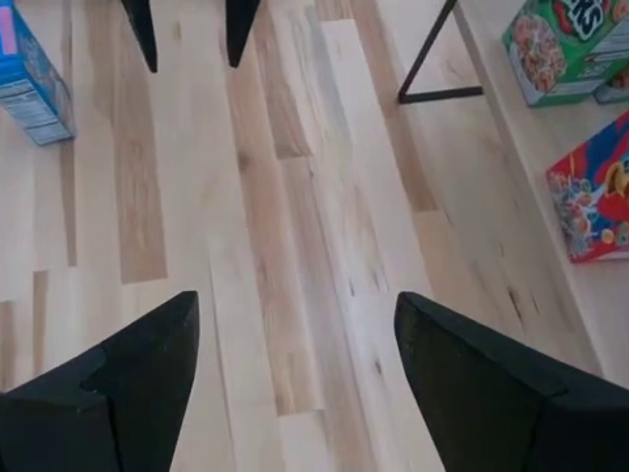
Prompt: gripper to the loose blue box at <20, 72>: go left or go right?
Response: Left

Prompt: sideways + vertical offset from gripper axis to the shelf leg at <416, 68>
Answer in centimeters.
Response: 15.2 centimeters to the right / 6.8 centimeters up

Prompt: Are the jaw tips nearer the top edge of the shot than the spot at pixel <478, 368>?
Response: Yes

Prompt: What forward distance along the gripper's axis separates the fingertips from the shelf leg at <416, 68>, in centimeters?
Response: 39.0 centimeters

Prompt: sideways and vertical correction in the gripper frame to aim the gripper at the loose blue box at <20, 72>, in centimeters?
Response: 22.7 centimeters to the left / 6.3 centimeters up

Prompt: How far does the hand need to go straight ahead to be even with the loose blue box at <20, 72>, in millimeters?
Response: 306 millimeters

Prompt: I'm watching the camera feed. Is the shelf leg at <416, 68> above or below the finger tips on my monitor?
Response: Above

